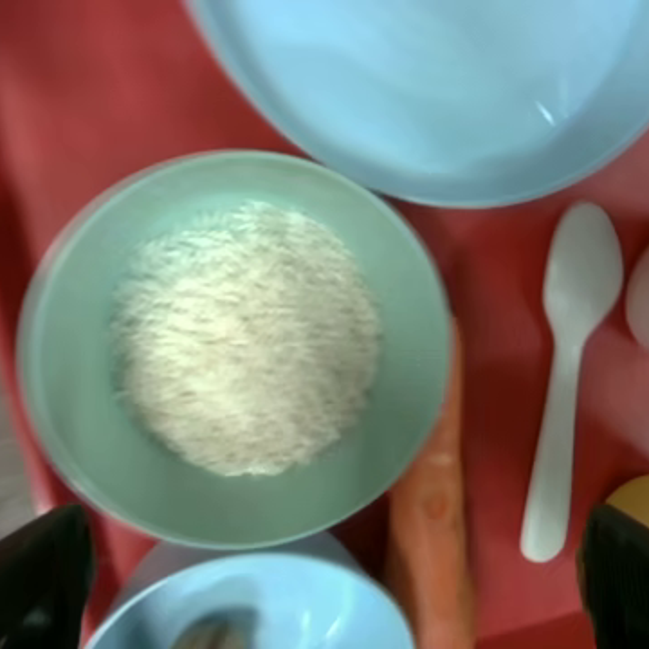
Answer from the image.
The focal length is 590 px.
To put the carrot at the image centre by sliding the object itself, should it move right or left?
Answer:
left
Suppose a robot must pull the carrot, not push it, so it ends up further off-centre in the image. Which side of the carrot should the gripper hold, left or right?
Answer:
right
